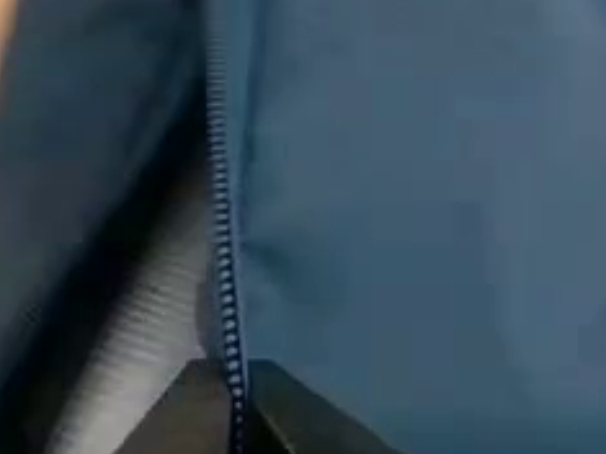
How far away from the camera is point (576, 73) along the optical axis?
0.938ft

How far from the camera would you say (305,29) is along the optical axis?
0.24 m

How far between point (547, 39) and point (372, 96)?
2.83 inches

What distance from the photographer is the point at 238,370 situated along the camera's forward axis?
98 millimetres

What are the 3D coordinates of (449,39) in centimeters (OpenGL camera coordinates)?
(4.3, 5.6, -26.7)

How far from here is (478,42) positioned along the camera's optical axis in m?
0.27

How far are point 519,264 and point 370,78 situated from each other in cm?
6.8

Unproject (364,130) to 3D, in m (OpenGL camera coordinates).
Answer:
(0.016, 0.027, -0.242)

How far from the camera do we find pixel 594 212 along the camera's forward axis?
26.9 centimetres

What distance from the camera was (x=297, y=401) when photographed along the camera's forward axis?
9.1 centimetres

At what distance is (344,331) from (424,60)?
90 mm

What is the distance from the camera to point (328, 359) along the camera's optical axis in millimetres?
216

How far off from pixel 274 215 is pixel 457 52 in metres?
0.09

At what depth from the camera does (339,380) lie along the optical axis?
0.22m

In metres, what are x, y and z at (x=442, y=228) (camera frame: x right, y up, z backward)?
(0.037, -0.001, -0.243)

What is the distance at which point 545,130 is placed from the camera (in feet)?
0.89
